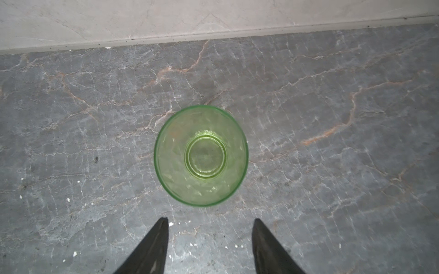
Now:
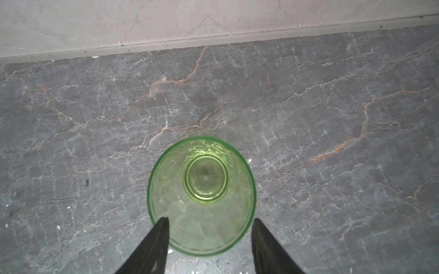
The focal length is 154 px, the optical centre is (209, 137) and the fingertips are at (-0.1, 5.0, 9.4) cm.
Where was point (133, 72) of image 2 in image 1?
[142, 62]
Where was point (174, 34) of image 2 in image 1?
[180, 29]
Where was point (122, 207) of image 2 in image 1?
[127, 182]
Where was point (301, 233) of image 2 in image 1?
[293, 210]
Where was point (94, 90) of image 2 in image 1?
[106, 77]
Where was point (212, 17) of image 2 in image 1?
[214, 14]
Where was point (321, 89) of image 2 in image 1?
[312, 79]
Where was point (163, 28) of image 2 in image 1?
[170, 23]
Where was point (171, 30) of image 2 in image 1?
[177, 25]
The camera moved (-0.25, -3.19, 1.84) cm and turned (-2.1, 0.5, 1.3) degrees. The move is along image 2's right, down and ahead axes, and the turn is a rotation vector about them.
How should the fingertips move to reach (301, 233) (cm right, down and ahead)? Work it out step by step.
Match in image 1: (293, 210)
Lens distortion: small
With the camera's turn undone = (293, 210) rotated by (2.1, -0.5, -1.3) degrees = (291, 201)
Shift in y = 201 - 233 = -32 px
Pixels from centre = 201 - 137 = 64 px
Depth = (focal length * move down - pixels from centre * move ahead) / shift = (154 * (-3.19) - 64 * 1.84) / (-32) = (-491.26 - 117.76) / (-32) = -609.02 / (-32) = 19.0 cm
Right of the camera: about 11.4 cm
Down from the camera: about 11.2 cm
From the fingertips = (right, down, depth) - fingertips = (11.4, 11.2, 19.0) - (-0.1, 5.0, 9.4) = (11.5, 6.2, 9.6) cm
Between the fingers? no
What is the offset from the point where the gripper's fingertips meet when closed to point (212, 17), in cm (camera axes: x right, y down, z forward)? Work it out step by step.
Match in image 1: (214, 14)
Lens distortion: small, but non-square pixels can throw off triangulation
Estimated depth: about 20.6 cm
Right of the camera: about 0.4 cm
Down from the camera: about -15.1 cm
From the fingertips = (right, down, depth) - fingertips = (0.4, -15.1, 20.6) - (-0.1, 5.0, 9.4) = (0.5, -20.1, 11.2) cm
Between the fingers? no
